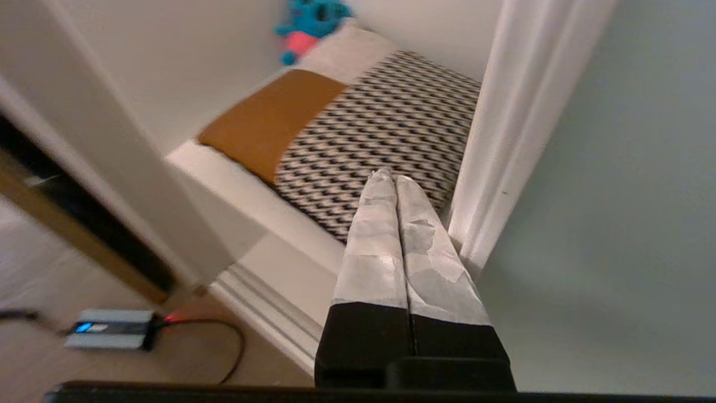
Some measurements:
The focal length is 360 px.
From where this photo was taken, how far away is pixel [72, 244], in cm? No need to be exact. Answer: 81 cm
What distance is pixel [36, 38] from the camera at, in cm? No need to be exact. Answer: 54 cm
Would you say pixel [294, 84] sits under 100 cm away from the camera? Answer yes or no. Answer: yes
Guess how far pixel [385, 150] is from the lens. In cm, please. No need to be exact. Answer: 54 cm
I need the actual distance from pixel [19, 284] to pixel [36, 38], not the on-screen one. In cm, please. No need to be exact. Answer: 99 cm
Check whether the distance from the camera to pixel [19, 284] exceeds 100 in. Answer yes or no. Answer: no
